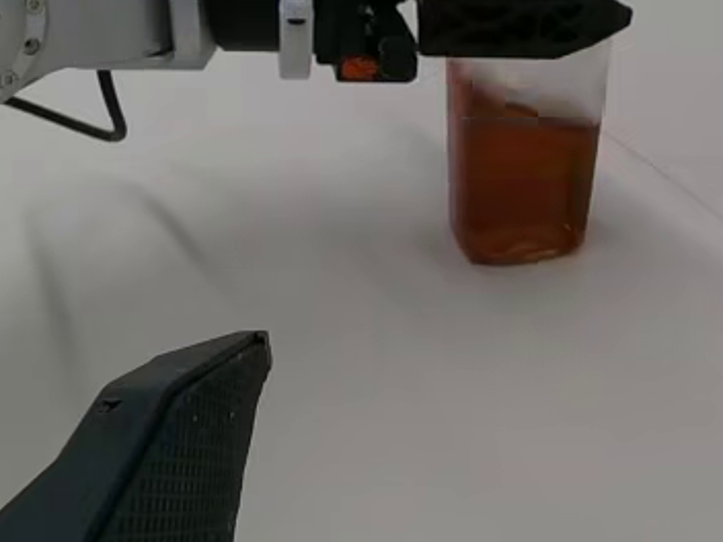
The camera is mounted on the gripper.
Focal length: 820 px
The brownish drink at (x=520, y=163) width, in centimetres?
5.8 cm
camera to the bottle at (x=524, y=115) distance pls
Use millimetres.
301 mm
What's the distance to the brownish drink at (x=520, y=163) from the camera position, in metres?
0.316 m
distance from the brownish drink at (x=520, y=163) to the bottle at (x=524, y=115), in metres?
0.021 m
